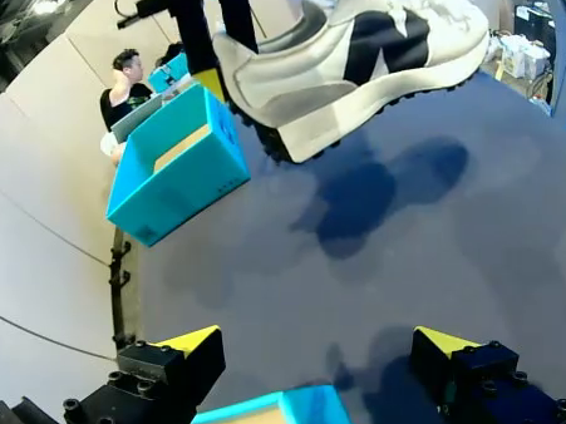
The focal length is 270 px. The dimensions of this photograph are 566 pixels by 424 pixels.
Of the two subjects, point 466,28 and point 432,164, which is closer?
point 466,28

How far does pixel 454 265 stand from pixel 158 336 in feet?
1.700

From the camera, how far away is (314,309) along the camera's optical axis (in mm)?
345

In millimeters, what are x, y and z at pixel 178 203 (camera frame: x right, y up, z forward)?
(-218, 19, 526)

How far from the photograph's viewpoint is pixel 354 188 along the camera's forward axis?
426 mm

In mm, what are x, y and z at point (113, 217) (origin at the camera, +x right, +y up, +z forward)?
(-362, -5, 482)

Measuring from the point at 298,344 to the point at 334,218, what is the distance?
19.8 centimetres

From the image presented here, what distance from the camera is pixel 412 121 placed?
1.503ft

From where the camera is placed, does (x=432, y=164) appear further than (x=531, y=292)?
Yes

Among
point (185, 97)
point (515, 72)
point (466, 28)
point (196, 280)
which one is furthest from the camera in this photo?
point (515, 72)

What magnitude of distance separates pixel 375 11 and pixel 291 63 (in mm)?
80

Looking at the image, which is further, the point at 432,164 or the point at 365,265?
the point at 432,164

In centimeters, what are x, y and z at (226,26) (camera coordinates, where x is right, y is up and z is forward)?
(-4.6, 13.6, 15.9)

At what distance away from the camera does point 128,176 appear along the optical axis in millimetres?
627

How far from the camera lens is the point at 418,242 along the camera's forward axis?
0.330 m

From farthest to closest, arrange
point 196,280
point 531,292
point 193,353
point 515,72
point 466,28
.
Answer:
point 515,72
point 196,280
point 531,292
point 466,28
point 193,353

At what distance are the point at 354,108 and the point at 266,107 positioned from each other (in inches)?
2.71

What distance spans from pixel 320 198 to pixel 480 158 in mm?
290

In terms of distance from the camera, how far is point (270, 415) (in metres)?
0.276

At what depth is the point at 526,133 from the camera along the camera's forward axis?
0.330m

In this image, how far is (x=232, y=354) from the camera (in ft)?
1.165

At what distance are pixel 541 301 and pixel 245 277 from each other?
1.468 feet

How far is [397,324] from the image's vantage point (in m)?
0.286
